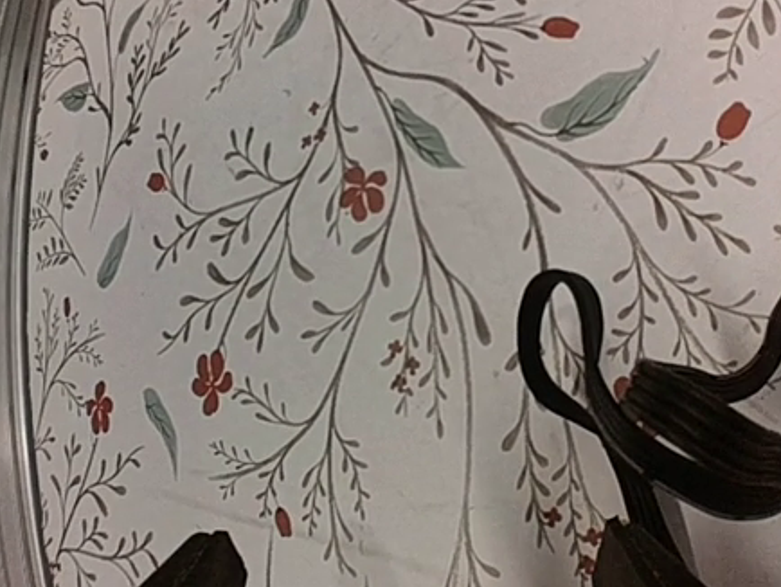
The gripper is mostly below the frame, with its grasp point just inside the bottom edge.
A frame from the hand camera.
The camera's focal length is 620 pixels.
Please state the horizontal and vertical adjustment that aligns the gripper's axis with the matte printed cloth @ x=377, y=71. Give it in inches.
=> 0.4 inches to the left, 2.4 inches up
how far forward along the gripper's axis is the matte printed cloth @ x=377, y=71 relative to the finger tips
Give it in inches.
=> 4.4 inches
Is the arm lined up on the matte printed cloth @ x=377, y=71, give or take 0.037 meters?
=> no
